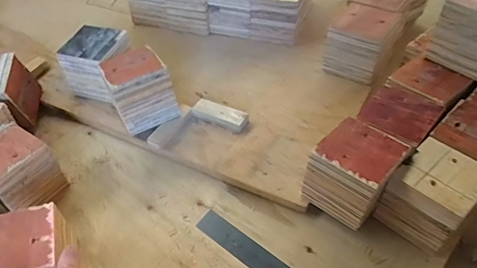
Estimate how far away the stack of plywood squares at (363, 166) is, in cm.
51.1
